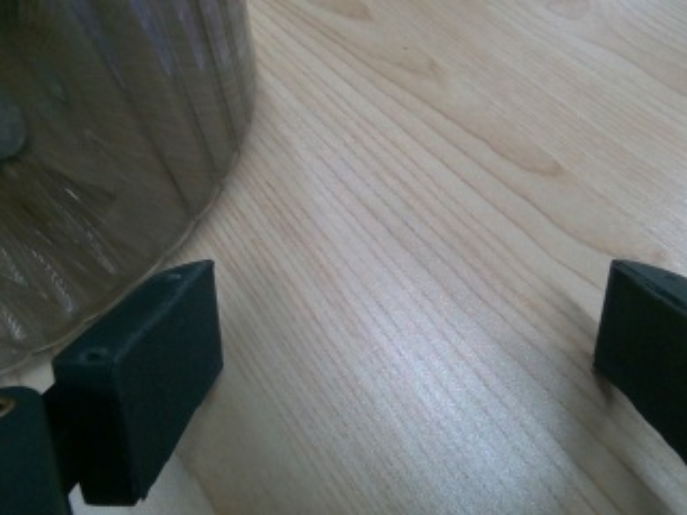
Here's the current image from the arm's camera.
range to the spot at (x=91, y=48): 7.6 centimeters
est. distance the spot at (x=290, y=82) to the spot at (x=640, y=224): 10.5 centimeters
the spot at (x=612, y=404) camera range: 9.3 centimeters
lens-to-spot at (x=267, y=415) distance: 9.7 centimeters
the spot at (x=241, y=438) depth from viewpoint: 9.5 centimeters
